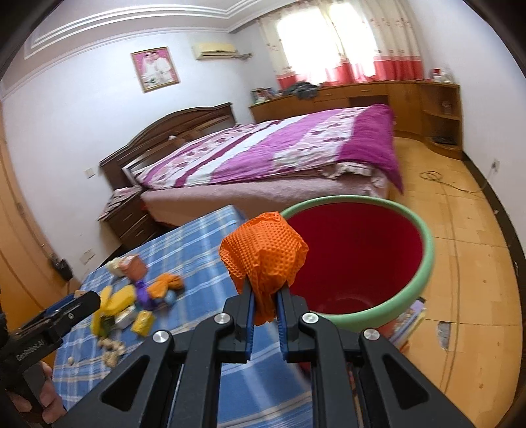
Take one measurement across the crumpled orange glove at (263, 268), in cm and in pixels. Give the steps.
Actual span ~ 4.9 cm
Edges: (234, 284), (307, 245)
Apparent span = sqrt((307 - 234)**2 + (284 - 245)**2) = 83 px
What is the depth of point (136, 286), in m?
0.316
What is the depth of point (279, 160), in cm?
80.0
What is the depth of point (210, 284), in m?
0.307
